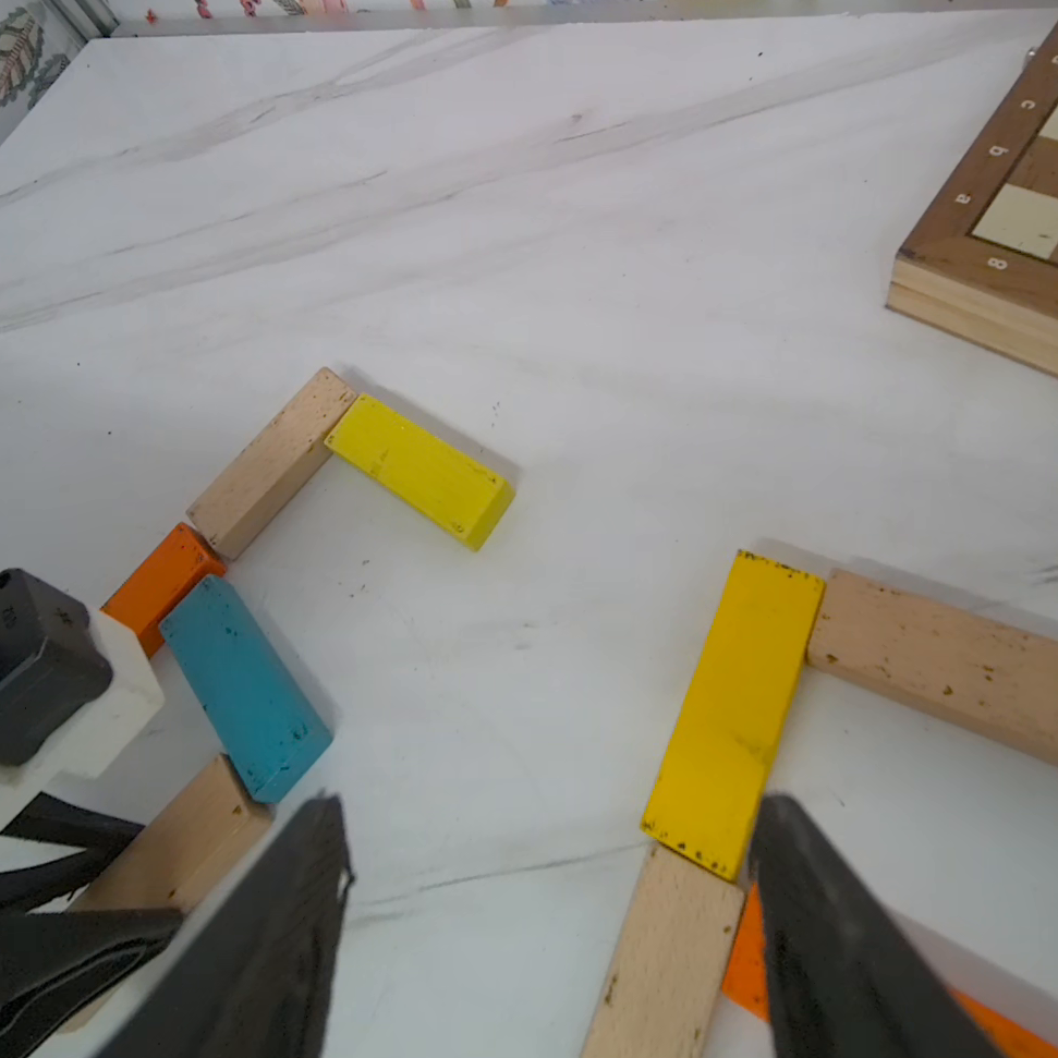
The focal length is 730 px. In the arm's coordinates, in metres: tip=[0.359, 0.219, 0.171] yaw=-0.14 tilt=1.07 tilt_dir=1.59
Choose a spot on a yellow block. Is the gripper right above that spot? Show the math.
Yellow block: pixel (736, 707)
Where the gripper would land: (685, 899)
Offset right in the image ≈ 0.021 m
Offset up in the image ≈ 0.048 m
Image right, in the arm's axes = (cos(yaw), sin(yaw)) = (cos(-0.14), sin(-0.14)) = (0.990, -0.140)
Image up, in the arm's axes = (-sin(yaw), cos(yaw)) = (0.140, 0.990)
Move = offset right × image right + offset up × image up = 0.021 × (0.990, -0.140) + 0.048 × (0.140, 0.990) = (0.028, 0.045) m
Target = tip + move = (0.359, 0.219) + (0.028, 0.045) = (0.387, 0.264) m
Length of the move = √(0.028² + 0.045²) = 0.053 m
Lined up (within 0.02 m)? 0.053 ≥ 0.02, so no
